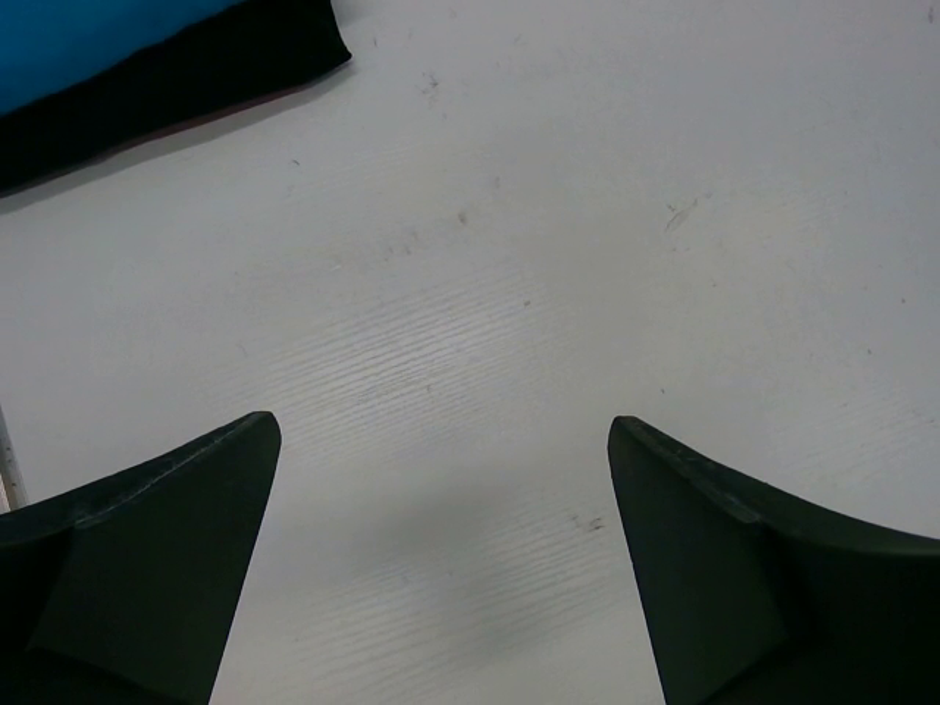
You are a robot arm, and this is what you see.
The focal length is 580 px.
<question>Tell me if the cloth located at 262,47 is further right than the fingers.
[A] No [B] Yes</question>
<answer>[A]</answer>
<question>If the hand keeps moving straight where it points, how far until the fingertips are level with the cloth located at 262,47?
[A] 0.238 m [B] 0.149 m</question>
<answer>[A]</answer>
